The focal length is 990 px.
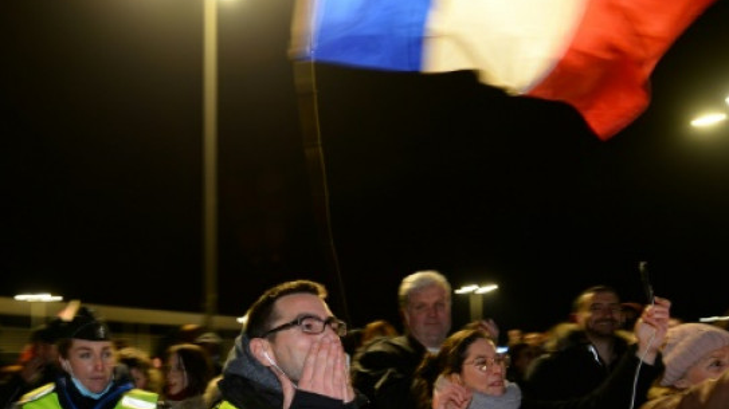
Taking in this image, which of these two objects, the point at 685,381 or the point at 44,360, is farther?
the point at 44,360

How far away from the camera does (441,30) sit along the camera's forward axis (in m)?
4.31

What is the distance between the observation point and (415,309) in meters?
6.05

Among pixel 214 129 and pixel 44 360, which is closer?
pixel 44 360

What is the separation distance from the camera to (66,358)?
4.46m

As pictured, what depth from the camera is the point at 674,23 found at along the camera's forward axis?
440cm

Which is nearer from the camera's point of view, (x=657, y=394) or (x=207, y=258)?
(x=657, y=394)

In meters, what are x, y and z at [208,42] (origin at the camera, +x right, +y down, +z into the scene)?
(-1.86, -1.93, 11.72)

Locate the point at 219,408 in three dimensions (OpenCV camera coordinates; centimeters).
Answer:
(-46, 65, 308)

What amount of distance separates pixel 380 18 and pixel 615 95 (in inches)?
44.4

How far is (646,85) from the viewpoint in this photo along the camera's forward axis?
4.44 metres

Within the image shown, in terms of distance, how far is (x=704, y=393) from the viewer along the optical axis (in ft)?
12.9

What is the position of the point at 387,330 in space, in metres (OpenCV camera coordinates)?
(0.18, 0.99, 7.73)

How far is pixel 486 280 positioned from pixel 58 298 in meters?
15.8

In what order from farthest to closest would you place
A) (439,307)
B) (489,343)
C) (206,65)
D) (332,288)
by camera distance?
(206,65) → (439,307) → (489,343) → (332,288)

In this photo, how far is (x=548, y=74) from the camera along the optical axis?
444 centimetres

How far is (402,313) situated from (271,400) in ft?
10.6

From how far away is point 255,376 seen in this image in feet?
9.96

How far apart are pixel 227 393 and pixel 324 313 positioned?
39cm

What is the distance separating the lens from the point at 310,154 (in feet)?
12.6

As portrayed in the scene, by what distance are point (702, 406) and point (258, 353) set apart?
187cm

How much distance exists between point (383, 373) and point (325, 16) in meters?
2.52

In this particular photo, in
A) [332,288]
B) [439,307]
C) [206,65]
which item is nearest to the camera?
[332,288]
